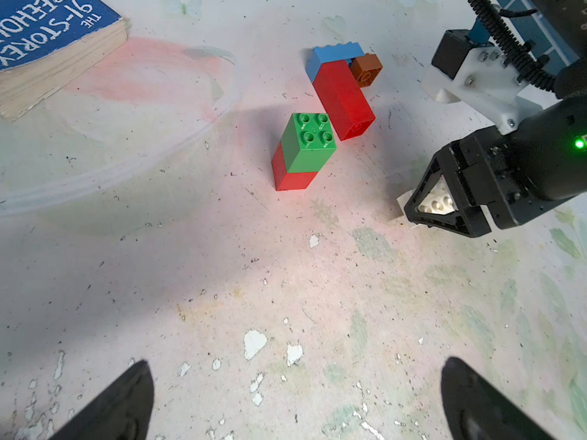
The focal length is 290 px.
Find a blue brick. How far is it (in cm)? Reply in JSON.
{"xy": [345, 51], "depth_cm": 34.2}
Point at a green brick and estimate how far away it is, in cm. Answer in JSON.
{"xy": [307, 140], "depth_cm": 23.1}
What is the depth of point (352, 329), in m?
0.268
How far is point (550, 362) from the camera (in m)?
0.321
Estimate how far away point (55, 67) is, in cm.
24.8
